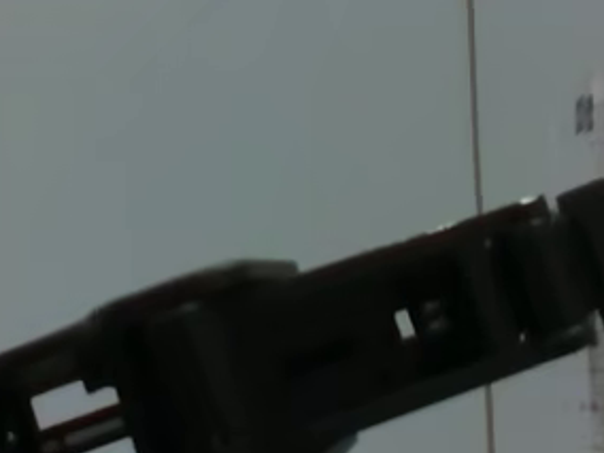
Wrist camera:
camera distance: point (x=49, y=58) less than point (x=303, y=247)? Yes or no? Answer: no
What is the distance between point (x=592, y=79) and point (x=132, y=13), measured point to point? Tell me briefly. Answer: Around 29.4 centimetres.
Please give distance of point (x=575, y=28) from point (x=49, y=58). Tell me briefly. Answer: They're about 35.3 centimetres apart.
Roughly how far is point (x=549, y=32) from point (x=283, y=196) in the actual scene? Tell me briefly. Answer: My estimate is 15.8 centimetres.
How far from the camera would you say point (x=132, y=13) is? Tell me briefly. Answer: Close to 71.8 centimetres.
